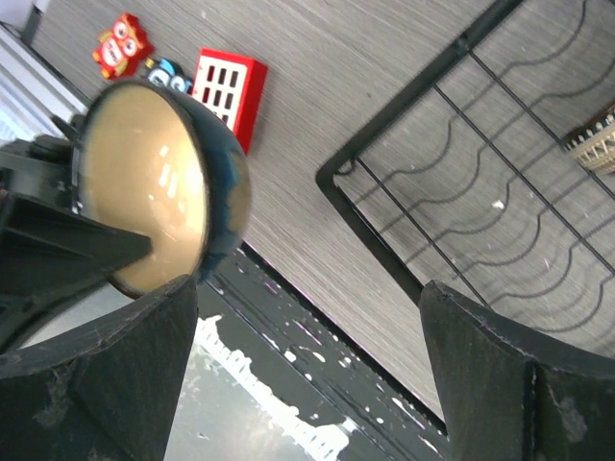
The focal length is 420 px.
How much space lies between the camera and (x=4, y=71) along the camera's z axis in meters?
0.583

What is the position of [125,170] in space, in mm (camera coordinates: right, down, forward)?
(-114, -38, 263)

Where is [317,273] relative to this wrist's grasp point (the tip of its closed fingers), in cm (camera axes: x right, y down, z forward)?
(1.1, 2.5, 28.5)

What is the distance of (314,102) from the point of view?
1.369 feet

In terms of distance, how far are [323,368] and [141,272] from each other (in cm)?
24.7

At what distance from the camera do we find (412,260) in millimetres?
374

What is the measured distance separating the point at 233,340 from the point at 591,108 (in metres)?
0.409

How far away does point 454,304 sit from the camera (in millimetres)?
112

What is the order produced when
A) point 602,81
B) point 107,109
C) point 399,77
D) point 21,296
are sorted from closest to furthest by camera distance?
point 21,296 → point 107,109 → point 602,81 → point 399,77

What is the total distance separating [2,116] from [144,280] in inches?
20.00

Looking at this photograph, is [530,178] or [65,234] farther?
[530,178]

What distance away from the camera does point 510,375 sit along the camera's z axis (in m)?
0.080

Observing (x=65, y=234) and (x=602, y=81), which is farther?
(x=602, y=81)

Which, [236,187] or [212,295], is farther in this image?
[212,295]

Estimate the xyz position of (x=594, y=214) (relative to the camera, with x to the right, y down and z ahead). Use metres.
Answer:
(0.223, -0.012, 0.316)

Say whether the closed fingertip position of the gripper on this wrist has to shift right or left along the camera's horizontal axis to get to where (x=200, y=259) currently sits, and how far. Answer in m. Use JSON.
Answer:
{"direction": "left", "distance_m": 0.053}

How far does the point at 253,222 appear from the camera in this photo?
45.8 centimetres

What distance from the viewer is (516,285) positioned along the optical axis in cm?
34.2

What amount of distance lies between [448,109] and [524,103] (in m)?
0.060

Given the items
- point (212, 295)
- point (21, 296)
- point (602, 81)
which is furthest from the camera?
point (212, 295)

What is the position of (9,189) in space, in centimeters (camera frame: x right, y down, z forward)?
(-27.3, -3.7, 38.3)

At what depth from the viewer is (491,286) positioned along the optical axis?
34.9 centimetres

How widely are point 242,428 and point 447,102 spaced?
0.416 meters

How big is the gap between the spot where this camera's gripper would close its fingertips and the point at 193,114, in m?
0.109

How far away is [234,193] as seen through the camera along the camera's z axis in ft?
0.690

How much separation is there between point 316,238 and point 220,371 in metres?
0.202

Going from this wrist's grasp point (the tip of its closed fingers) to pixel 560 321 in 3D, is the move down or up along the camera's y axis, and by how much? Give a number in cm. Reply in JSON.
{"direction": "down", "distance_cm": 5.4}
